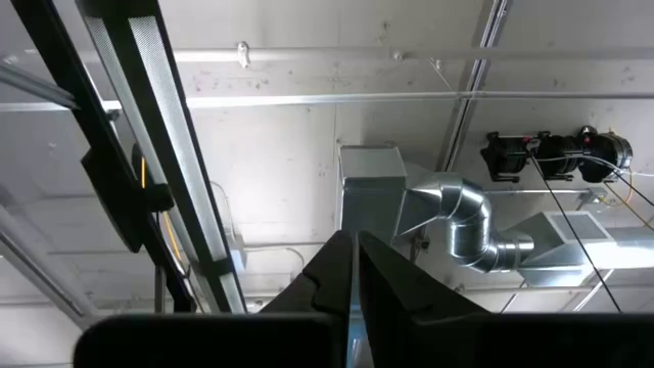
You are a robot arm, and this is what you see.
Checking: how far is point column 598, row 45 from my camera right now in cm? Use a full sentence. Point column 598, row 45 appears at a camera distance of 176 cm.
How much is the distance from point column 598, row 45 to point column 614, row 214 in cm? Use a full sentence. distance from point column 598, row 45 to point column 614, row 214 is roughly 152 cm
Is the distance from the camera to point column 170, row 135 greater than the distance to point column 506, row 305? (Y/N) N
Which has the larger distance to the camera, point column 401, row 148 or point column 111, row 282? Use a full sentence. As for point column 401, row 148 and point column 111, row 282, the farther away is point column 111, row 282.
Give me the range from the camera to point column 418, row 25. Report lengths in cm. Use a full sentence. The estimated depth of point column 418, row 25 from the camera is 166 cm.
Estimate how far from the lens point column 614, row 214 is. Report lengths in cm. Tell me briefly. Point column 614, row 214 is at a depth of 259 cm.
